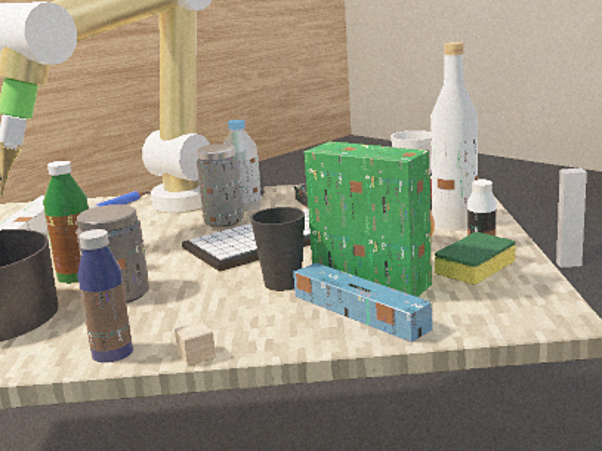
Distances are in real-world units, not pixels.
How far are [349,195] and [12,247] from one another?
19.09 inches

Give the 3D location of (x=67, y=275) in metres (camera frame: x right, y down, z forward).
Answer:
(-0.339, 0.073, 1.130)

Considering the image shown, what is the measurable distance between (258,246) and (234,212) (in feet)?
0.96

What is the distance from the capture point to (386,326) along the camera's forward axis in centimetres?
90.3

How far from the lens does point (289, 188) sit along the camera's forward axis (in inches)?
60.10

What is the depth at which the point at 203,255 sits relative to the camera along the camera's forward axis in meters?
1.17

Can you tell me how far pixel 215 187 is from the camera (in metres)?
1.30

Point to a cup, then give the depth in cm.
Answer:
(278, 244), 101.8 cm

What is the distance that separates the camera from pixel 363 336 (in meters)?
0.91

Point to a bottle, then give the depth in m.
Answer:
[104, 299], 0.871 m

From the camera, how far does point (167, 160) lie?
1394mm

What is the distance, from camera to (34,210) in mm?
1363

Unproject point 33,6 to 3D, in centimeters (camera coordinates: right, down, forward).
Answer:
(-37.2, -30.6, 107.8)

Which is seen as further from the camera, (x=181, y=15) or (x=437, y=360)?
(x=181, y=15)

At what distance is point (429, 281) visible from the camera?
3.347 ft

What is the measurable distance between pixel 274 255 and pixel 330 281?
0.10 metres

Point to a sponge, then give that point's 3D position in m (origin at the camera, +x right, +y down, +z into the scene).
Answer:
(475, 258), at (0.241, 0.045, 1.024)

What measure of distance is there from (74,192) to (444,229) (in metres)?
0.58
